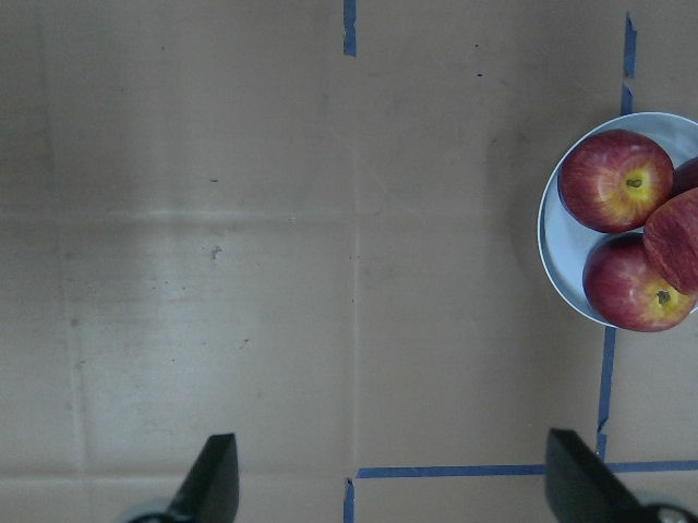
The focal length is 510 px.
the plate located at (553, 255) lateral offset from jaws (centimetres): right: 16
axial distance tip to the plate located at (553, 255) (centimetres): 28
